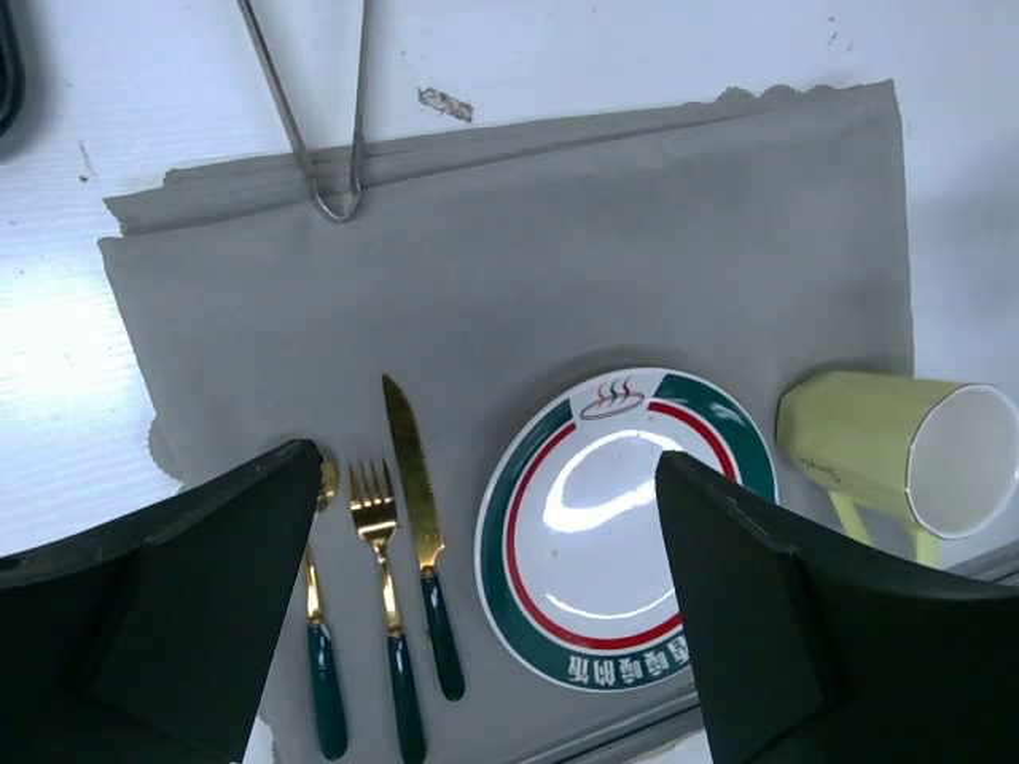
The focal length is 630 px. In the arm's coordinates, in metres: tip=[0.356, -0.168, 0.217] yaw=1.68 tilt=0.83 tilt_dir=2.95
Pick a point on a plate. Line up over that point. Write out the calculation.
Plate: at (570, 565)
Going straight down, the gripper lands at: (387, 383)
Error right in the image ≈ 0.107 m
Error up in the image ≈ -0.112 m
Image right, in the arm's axes = (cos(yaw), sin(yaw)) = (cos(1.68), sin(1.68)) = (-0.109, 0.994)
Image up, in the arm's axes = (-sin(yaw), cos(yaw)) = (-0.994, -0.109)
Move = error right × image right + error up × image up = 0.107 × (-0.109, 0.994) + (-0.112) × (-0.994, -0.109) = (0.100, 0.119) m
Target = tip + move = (0.356, -0.168) + (0.100, 0.119) = (0.456, -0.049) m
Length of the move = √(0.100² + 0.119²) = 0.155 m
Lined up before moving (within 0.02 m)? 0.155 ≥ 0.02, so no
